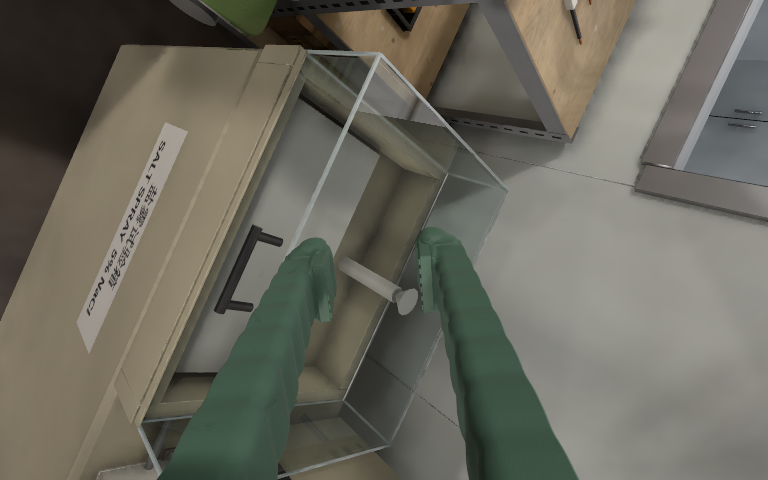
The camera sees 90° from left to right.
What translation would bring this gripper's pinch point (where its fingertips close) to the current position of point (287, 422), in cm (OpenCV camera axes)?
(-2.5, 4.1, -11.3)

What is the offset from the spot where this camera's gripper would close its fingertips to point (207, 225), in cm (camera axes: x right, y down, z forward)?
(-20.5, -3.4, 22.2)

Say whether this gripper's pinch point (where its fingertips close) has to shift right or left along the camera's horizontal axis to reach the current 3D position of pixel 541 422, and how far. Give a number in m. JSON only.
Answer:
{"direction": "right", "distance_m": 0.040}

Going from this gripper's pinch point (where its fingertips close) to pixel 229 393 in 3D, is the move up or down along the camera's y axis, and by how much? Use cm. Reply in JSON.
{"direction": "down", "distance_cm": 2.5}

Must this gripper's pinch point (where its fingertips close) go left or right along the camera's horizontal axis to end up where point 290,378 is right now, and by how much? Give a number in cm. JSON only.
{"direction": "left", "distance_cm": 2.7}

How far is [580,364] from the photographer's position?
0.72 m

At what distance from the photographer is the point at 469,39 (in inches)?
42.60

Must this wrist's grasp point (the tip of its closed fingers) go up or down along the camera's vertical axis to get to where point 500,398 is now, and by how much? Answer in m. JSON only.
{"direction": "down", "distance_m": 0.021}

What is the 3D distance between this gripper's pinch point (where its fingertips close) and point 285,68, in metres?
0.32

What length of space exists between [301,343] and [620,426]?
73.2 cm

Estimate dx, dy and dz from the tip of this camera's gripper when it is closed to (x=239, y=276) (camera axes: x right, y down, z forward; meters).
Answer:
(-0.126, 0.017, 0.115)

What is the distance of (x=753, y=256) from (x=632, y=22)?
0.54 metres

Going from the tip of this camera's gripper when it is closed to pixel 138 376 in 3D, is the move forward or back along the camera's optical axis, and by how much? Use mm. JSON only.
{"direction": "forward", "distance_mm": 228}

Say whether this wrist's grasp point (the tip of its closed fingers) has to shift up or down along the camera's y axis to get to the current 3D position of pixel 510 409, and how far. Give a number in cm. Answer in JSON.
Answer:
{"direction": "down", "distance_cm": 2.2}

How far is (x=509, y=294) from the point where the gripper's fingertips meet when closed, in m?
0.67

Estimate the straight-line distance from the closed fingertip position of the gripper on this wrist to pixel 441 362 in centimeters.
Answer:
72.0

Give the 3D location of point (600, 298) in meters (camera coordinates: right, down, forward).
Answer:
(0.414, 0.112, 0.731)

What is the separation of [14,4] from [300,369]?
1.17 metres

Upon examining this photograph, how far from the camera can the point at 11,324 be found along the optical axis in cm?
86.9

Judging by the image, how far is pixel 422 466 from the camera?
0.85 m
